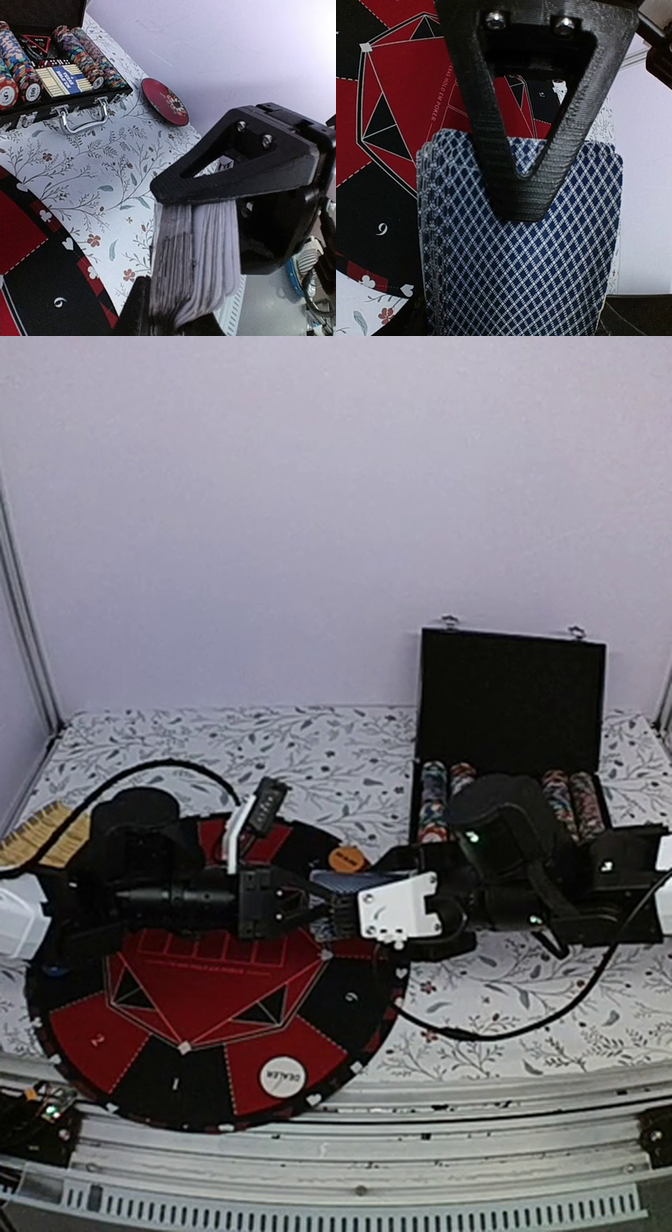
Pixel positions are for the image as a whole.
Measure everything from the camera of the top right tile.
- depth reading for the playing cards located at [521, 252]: 7.5 centimetres.
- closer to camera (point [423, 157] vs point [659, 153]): Point [423, 157].
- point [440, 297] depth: 7.4 centimetres.
